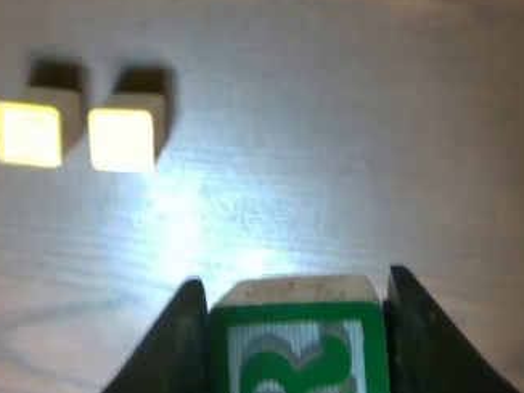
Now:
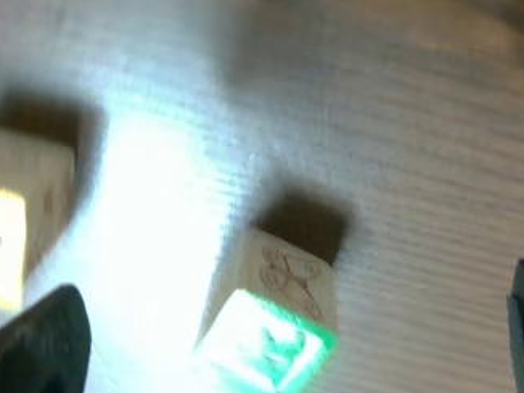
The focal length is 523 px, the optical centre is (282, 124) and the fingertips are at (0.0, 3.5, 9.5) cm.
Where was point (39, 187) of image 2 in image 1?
[154, 109]
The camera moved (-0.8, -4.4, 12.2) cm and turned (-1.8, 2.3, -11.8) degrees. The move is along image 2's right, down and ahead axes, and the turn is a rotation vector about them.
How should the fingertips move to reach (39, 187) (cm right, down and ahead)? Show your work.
In image 1: (154, 109)
Lens distortion: small
With the camera's turn undone = (154, 109) rotated by (1.8, -2.3, 11.8) degrees = (139, 64)
Parallax in y = 64 - 187 = -123 px
Pixels from centre = 64 - 124 = -60 px
Depth = (focal length · move down - pixels from centre · move ahead) / parallax = (523 · (-4.4) - (-60) · 12.2) / (-123) = (-2301.2 - (-732)) / (-123) = -1569.2 / (-123) = 12.8 cm
Right of the camera = (x - centre x) · depth / focal length = (39 - 282) · 12.8 / 523 = -5.9 cm
Down from the camera = (y - centre y) · depth / focal length = (187 - 124) · 12.8 / 523 = 1.5 cm
From the fingertips = (right, down, depth) - fingertips = (-5.9, 1.5, 12.8) - (0.0, 3.5, 9.5) = (-5.9, -2.0, 3.3) cm
Is that point where the fingertips would close? no
